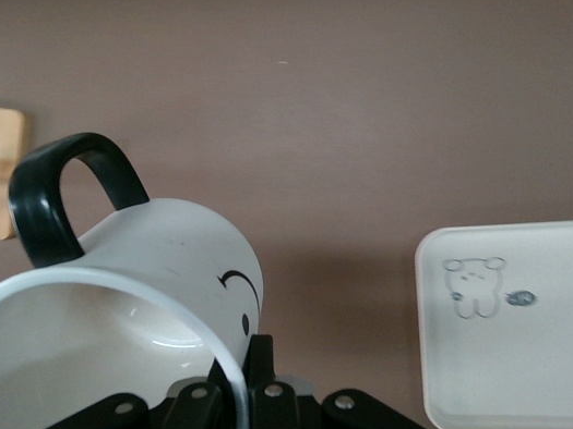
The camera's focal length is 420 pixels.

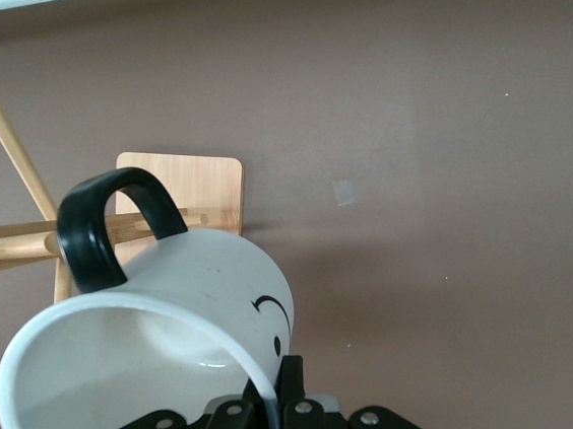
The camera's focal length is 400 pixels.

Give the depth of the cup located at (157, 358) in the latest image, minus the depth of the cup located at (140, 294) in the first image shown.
0.074m

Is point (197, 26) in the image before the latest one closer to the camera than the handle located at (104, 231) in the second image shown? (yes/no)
no

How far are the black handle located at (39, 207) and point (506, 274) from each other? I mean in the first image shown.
0.443m

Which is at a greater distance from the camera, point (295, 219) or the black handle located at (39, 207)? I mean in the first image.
point (295, 219)

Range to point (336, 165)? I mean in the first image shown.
0.457m

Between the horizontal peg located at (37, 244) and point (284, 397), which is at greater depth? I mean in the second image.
the horizontal peg located at (37, 244)

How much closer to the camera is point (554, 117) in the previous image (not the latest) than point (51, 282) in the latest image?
0.109m

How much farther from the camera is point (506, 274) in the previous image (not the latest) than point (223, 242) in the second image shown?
0.274m

